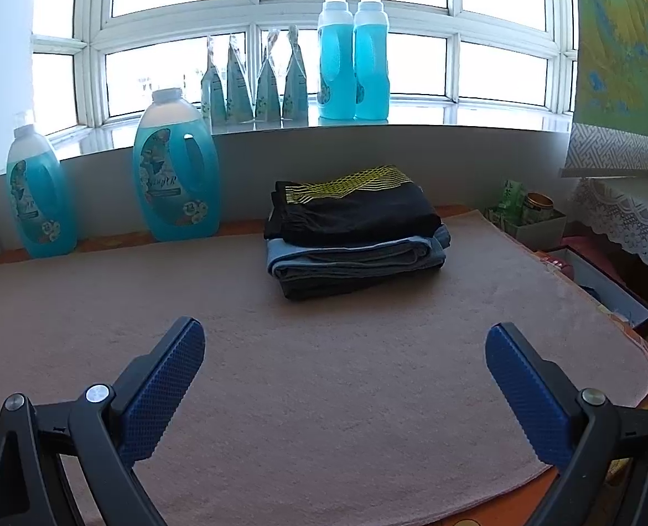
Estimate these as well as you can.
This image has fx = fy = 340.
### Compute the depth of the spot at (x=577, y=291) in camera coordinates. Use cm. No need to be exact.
Around 42 centimetres.

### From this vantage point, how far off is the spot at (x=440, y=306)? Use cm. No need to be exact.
Around 42 centimetres.

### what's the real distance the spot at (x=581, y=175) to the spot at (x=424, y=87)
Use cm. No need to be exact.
Around 88 centimetres.

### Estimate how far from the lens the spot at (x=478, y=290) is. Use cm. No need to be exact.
Around 44 centimetres.

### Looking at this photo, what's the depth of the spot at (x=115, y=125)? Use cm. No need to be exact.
Around 114 centimetres.

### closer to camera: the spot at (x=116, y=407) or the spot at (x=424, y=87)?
The spot at (x=116, y=407).

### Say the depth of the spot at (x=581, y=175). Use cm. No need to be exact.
Around 73 centimetres.

